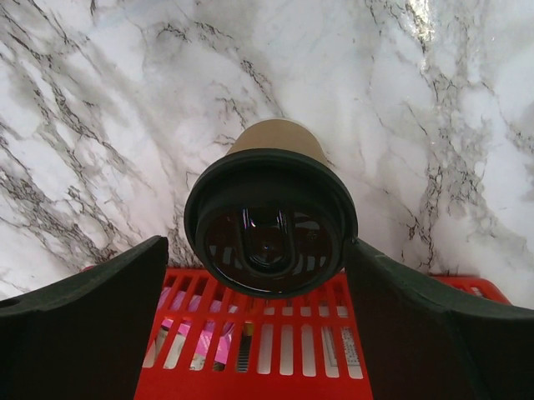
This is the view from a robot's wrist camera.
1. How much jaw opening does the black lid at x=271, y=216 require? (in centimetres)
about 7.9 cm
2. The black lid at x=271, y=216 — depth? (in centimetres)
about 15.0 cm
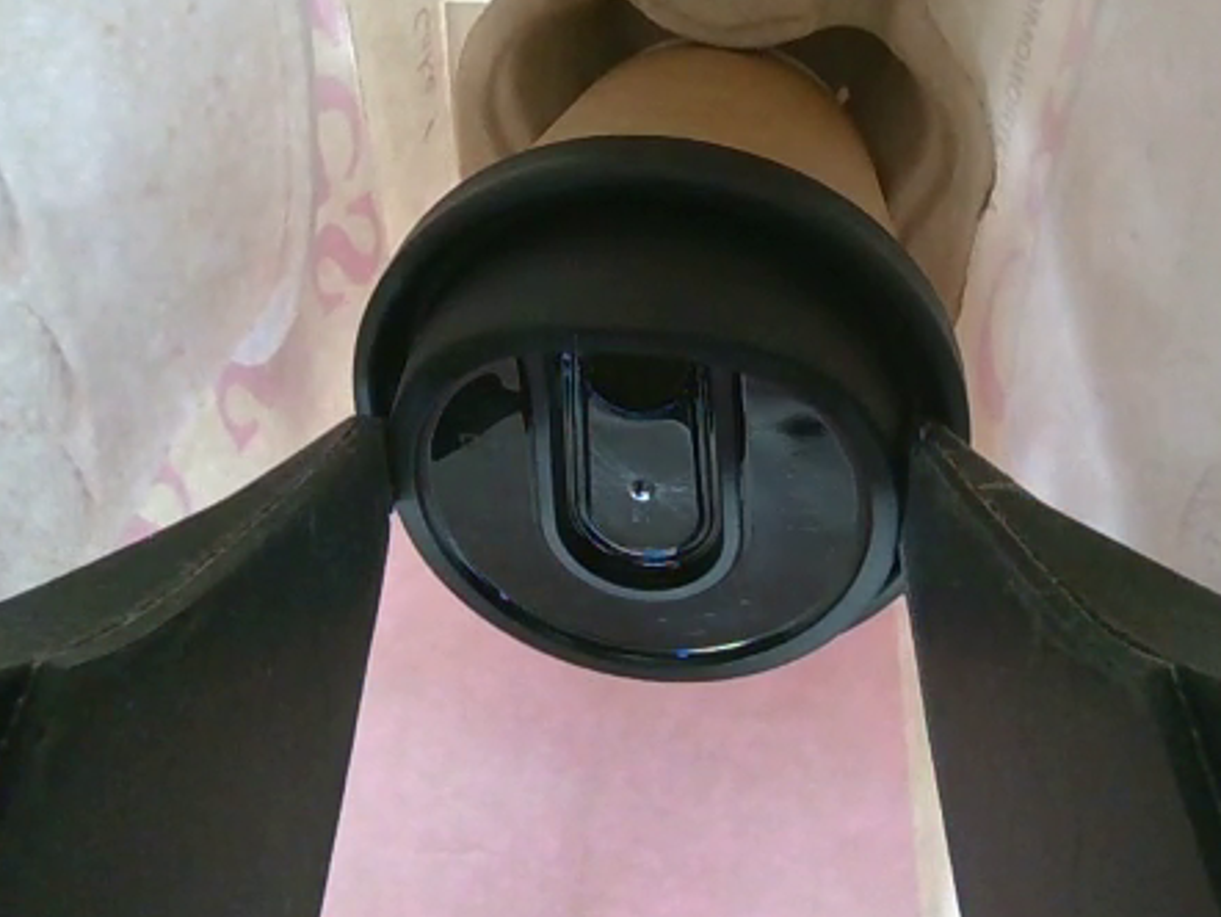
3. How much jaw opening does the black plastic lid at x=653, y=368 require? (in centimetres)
about 7.5 cm
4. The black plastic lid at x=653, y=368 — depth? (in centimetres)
about 13.5 cm
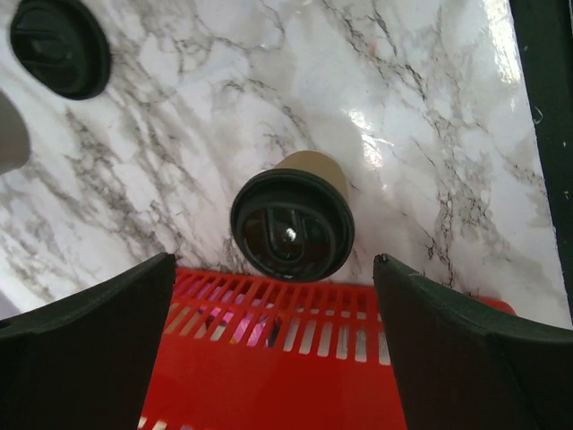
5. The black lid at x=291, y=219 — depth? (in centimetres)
about 23.1 cm
